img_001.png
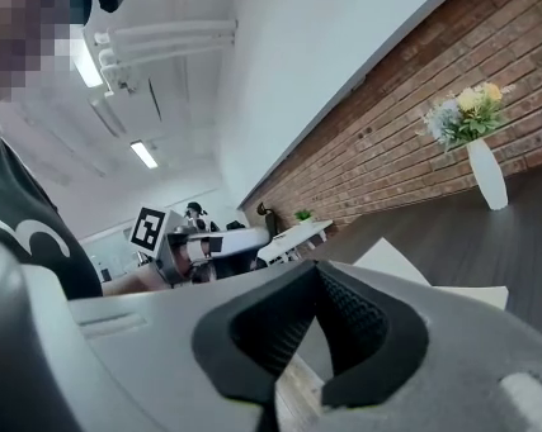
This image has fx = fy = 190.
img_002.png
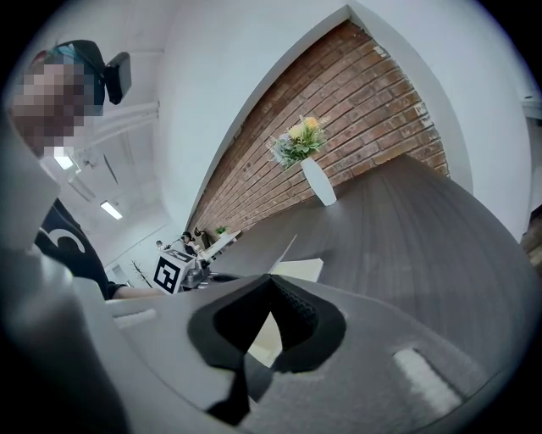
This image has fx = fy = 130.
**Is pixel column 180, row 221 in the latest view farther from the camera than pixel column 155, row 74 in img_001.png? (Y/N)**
Y.

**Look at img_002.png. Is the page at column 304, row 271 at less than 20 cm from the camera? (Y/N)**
N.

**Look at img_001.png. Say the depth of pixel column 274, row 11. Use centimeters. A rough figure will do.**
About 80 cm.

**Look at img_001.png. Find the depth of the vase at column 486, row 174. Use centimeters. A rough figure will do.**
About 29 cm.

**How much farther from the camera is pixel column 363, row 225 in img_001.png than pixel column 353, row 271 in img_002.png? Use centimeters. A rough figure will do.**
74 cm.

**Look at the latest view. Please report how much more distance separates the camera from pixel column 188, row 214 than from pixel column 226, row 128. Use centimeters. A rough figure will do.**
About 137 cm.

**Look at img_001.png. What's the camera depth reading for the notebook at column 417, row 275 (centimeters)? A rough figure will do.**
About 31 cm.

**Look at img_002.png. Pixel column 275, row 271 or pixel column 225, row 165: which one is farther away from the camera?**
Pixel column 225, row 165.

